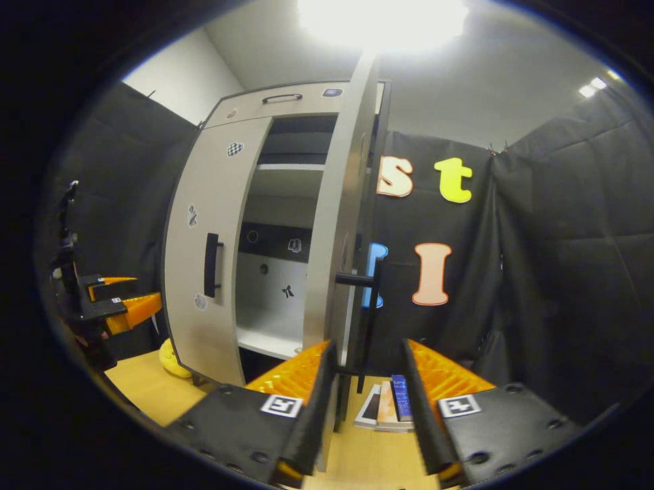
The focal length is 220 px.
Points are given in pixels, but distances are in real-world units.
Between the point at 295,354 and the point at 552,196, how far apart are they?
38.21 inches

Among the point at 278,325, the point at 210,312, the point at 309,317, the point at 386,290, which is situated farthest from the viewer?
the point at 386,290

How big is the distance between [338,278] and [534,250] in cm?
84.1

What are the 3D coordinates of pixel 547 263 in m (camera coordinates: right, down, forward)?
(0.736, 0.067, 0.454)

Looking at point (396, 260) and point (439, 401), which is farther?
point (396, 260)

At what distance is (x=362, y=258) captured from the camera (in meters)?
0.393

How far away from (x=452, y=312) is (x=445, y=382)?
98.5cm

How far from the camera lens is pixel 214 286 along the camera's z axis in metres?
0.438

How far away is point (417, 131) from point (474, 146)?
35.6cm

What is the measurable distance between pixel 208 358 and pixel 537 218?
1.221 meters

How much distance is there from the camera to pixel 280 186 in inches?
24.52

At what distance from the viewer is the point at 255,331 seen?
52.3 centimetres

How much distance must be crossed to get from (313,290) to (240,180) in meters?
0.453

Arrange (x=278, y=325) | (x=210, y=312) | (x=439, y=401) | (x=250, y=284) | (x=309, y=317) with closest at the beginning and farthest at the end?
(x=439, y=401), (x=309, y=317), (x=210, y=312), (x=278, y=325), (x=250, y=284)

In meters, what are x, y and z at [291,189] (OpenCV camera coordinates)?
(-0.113, -0.192, 0.650)

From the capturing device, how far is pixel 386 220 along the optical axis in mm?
942

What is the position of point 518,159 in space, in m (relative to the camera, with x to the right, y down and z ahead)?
(0.856, -0.476, 0.648)

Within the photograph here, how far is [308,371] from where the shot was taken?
10.3cm

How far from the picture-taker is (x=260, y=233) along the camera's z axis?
0.740m

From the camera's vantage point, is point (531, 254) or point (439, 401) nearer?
point (439, 401)

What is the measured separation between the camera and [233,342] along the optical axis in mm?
457

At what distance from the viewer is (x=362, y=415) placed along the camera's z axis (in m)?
0.487

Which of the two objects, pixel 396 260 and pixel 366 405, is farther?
pixel 396 260
